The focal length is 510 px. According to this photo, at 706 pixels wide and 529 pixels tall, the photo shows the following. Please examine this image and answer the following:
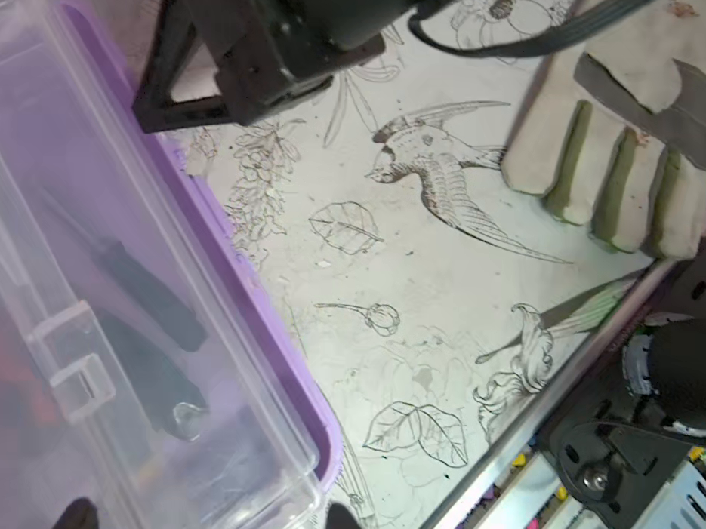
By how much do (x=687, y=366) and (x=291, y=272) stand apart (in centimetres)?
23.6

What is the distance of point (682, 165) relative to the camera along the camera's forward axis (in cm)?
45.0

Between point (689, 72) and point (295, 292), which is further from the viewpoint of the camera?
point (689, 72)

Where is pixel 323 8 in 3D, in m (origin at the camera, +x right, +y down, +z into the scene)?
(-0.011, -0.078, 0.165)

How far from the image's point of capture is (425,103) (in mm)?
389

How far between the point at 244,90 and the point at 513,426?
287 millimetres

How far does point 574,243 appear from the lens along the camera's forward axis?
16.35 inches

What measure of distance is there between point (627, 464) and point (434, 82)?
0.263 m

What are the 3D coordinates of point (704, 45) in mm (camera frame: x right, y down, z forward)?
(264, -163, 486)

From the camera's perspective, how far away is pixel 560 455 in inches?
14.41

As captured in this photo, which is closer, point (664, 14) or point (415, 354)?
point (415, 354)

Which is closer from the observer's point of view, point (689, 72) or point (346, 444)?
point (346, 444)

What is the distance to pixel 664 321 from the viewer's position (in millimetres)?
405

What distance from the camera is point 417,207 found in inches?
14.68

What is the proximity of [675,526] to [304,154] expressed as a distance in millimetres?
324

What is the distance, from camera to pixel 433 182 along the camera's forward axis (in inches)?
14.99

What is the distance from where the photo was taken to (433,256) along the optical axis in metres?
0.371
